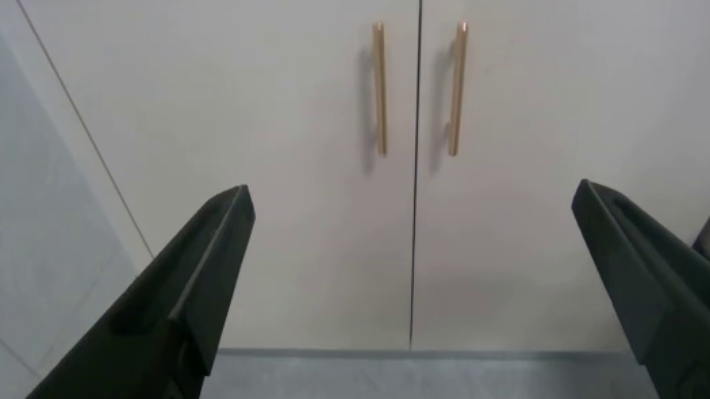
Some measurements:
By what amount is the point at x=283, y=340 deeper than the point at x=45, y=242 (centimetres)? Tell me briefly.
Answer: About 26.7 cm further away.
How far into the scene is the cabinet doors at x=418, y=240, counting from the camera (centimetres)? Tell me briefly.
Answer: Roughly 61.8 cm from the viewpoint.
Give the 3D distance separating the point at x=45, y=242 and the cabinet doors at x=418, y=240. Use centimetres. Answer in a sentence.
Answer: I'd say 46.4 cm.
